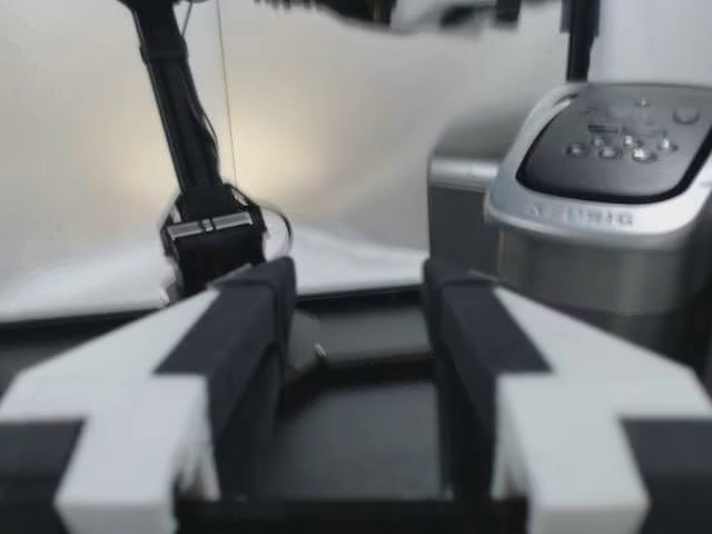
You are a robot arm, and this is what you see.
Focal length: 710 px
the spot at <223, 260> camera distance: 65 centimetres.
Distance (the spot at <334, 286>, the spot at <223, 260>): 31 centimetres.
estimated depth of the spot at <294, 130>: 105 centimetres.
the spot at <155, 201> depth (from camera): 106 centimetres.
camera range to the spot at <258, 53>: 101 centimetres.
